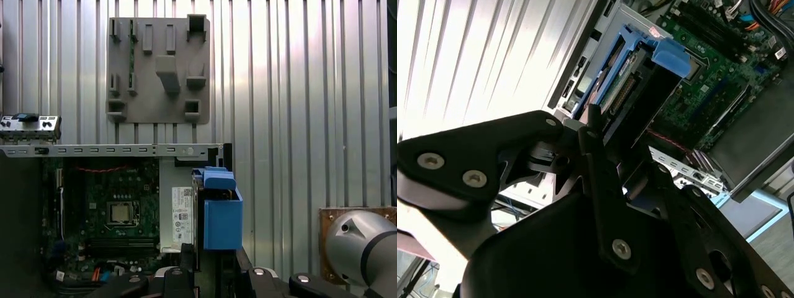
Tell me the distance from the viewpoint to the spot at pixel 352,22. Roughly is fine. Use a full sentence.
The spot at pixel 352,22 has a depth from the camera of 52 centimeters.

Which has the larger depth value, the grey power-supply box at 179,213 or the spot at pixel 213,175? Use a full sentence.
Comparing the grey power-supply box at 179,213 with the spot at pixel 213,175, the object at greater depth is the grey power-supply box at 179,213.

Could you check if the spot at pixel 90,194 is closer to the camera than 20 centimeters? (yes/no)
No

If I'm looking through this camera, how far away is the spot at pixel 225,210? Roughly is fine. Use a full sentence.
Judging by eye, the spot at pixel 225,210 is 12 centimeters from the camera.

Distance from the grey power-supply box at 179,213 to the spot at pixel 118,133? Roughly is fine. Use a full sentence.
The actual distance between the spot at pixel 118,133 and the grey power-supply box at 179,213 is close to 24 centimeters.

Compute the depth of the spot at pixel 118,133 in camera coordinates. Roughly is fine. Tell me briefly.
The depth of the spot at pixel 118,133 is 50 centimeters.

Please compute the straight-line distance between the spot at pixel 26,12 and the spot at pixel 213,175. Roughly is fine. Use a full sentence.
The segment joining the spot at pixel 26,12 and the spot at pixel 213,175 has a length of 60 centimeters.

